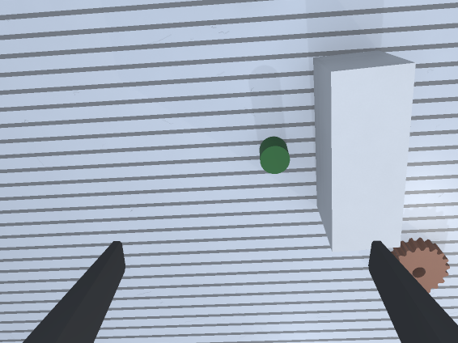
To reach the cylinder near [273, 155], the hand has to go right.
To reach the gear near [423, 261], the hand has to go right.
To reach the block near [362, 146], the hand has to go right.
